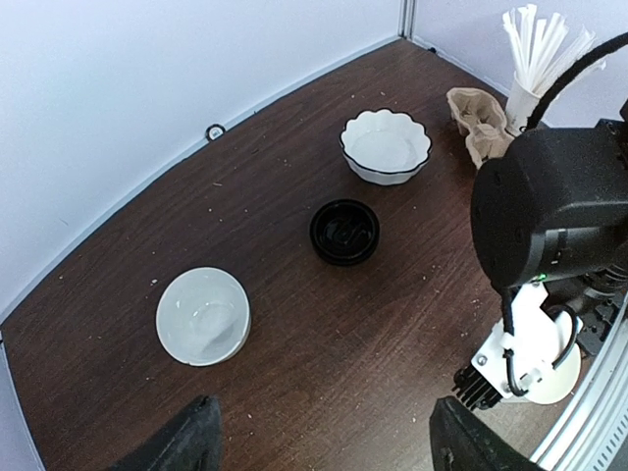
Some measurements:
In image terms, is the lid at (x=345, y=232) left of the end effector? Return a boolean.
False
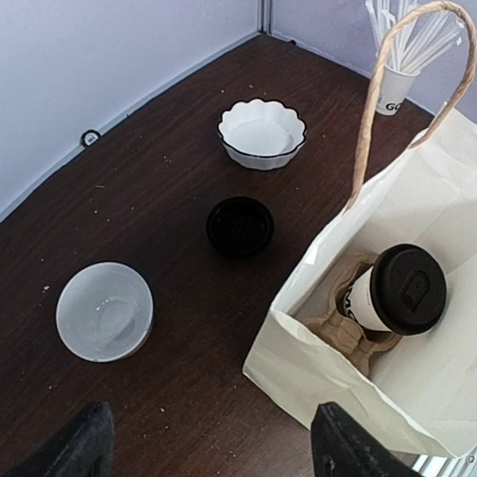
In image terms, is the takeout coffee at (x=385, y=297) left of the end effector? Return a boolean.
False
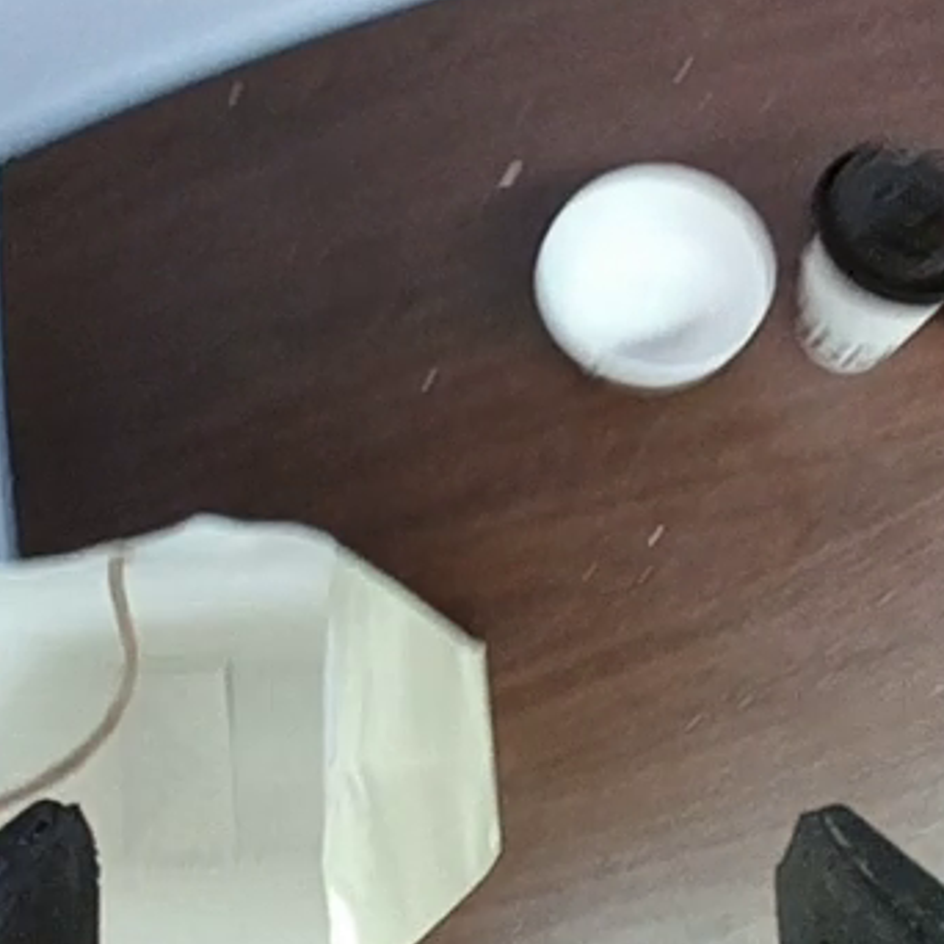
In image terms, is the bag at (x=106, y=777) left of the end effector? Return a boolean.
True
